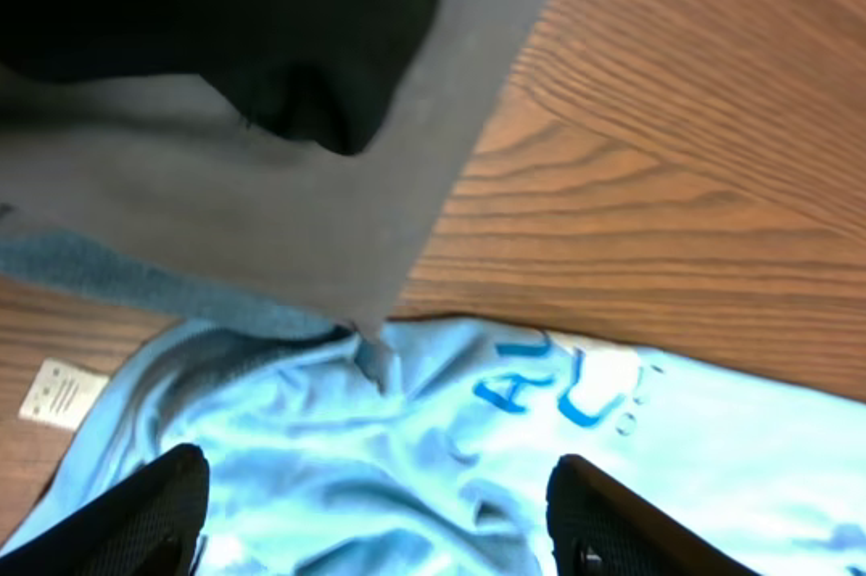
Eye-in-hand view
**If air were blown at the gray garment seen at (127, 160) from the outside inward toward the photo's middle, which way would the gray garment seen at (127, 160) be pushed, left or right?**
right

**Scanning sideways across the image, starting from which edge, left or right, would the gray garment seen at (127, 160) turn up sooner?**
left

